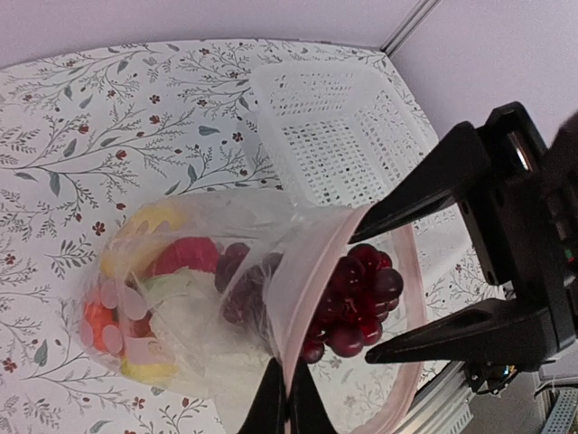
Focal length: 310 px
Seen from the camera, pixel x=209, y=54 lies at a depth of 19.1 in.
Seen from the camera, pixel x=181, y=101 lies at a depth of 16.9 in.
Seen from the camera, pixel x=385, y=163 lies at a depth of 20.6 in.
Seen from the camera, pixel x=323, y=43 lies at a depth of 25.4 in.
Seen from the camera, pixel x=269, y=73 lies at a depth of 14.9 in.
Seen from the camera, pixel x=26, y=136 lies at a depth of 12.4 in.
